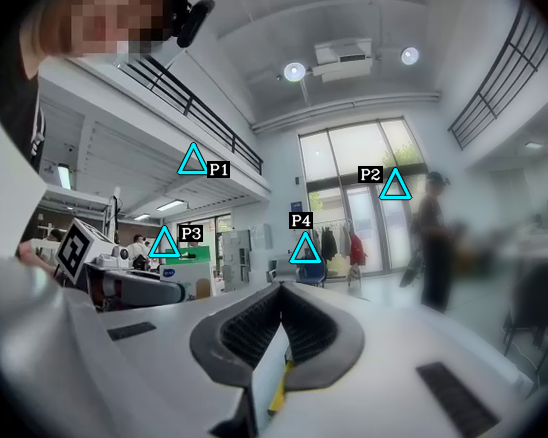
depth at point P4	3.51 meters
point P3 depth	5.71 meters
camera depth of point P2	3.10 meters
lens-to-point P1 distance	1.81 meters
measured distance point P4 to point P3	6.19 meters
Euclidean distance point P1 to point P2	4.65 meters
